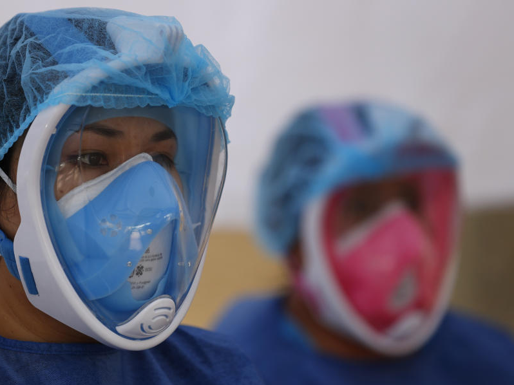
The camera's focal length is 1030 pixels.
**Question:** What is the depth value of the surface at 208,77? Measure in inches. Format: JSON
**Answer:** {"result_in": 35.6}

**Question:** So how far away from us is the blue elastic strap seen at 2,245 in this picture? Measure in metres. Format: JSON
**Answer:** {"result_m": 0.881}

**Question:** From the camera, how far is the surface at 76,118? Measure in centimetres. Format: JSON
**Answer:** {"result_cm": 85.9}

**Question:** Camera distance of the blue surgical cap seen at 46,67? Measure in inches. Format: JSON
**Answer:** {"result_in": 33.7}

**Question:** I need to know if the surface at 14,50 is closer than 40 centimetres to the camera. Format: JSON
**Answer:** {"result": false}

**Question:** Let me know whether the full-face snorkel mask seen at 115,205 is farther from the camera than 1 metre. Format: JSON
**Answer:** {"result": false}

